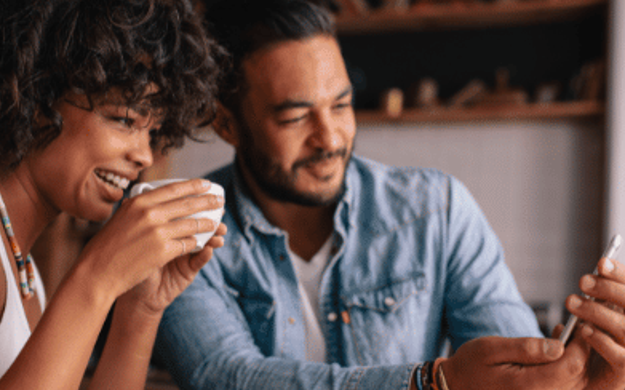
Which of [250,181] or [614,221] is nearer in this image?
[250,181]

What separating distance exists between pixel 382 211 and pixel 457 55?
237 centimetres

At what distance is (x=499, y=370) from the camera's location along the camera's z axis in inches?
40.4

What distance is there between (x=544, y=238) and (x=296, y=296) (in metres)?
2.23

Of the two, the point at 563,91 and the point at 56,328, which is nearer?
the point at 56,328

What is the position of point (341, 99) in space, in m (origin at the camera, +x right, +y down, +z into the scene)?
(0.06, -0.20, 1.63)

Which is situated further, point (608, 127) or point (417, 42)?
point (417, 42)

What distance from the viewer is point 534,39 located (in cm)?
371

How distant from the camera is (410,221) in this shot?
161 cm

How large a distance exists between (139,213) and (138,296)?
26 cm

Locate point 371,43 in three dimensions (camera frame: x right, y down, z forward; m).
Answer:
(0.30, -0.77, 4.01)

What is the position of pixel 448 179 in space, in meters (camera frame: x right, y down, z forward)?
(0.28, -0.03, 1.66)

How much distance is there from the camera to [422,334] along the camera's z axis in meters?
1.56

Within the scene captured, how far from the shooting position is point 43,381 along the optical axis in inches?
36.0

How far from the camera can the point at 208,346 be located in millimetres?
1319

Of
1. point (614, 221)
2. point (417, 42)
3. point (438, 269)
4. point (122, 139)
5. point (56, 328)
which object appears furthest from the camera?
point (417, 42)

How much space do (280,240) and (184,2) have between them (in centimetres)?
51

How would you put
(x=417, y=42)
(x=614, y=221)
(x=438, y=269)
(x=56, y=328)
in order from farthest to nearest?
(x=417, y=42) > (x=614, y=221) > (x=438, y=269) > (x=56, y=328)

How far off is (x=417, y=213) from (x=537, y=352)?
2.10ft

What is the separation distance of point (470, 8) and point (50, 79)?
2.75m

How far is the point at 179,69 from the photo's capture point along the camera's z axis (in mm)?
1360

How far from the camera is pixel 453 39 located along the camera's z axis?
3.84 meters

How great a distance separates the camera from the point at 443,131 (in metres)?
3.73
